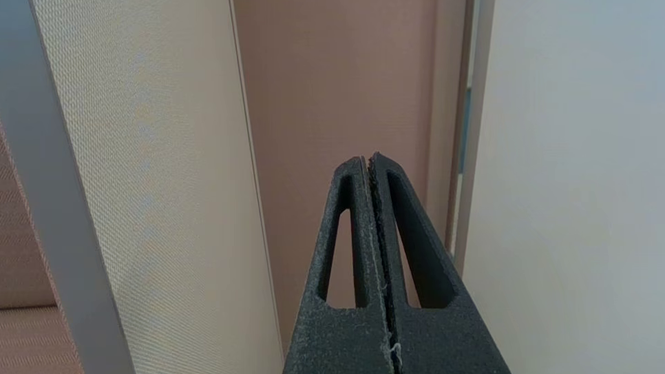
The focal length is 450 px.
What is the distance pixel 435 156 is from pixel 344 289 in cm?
27.7

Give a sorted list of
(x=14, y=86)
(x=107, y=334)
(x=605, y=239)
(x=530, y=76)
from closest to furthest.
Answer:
(x=14, y=86)
(x=107, y=334)
(x=530, y=76)
(x=605, y=239)

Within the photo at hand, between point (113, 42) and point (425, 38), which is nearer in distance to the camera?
point (113, 42)

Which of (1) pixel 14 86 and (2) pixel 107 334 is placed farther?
(2) pixel 107 334

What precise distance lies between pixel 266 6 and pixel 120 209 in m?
0.405

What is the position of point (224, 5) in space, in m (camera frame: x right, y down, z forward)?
(-0.099, -0.165, 0.408)

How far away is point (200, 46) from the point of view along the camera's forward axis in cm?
30.7

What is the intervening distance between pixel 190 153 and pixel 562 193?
0.525 metres

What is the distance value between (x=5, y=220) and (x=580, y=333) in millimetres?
855

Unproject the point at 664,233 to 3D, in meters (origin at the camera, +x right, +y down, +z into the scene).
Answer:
(0.486, 0.068, 0.656)

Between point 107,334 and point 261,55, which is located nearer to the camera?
point 107,334

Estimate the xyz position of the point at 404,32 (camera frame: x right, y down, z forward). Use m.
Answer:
(0.086, -0.187, 0.542)

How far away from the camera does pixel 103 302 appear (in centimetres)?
15.7

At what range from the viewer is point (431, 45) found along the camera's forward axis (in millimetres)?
554

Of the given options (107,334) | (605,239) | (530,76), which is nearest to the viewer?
(107,334)

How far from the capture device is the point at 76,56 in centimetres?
14.4

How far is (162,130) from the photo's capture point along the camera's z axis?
219 millimetres

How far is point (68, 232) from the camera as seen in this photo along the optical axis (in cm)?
14.6

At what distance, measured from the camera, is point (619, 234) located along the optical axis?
648 mm

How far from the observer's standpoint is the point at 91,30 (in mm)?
156

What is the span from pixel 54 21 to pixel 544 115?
1.779 ft

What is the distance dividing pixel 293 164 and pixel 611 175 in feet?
1.399

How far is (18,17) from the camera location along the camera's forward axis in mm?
121
